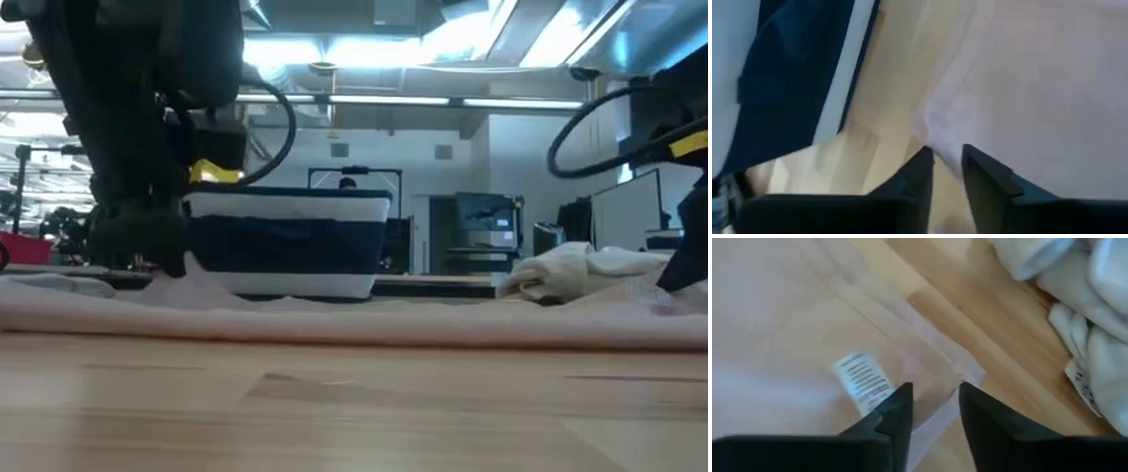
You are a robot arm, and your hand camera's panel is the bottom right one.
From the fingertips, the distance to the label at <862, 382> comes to 2 inches.
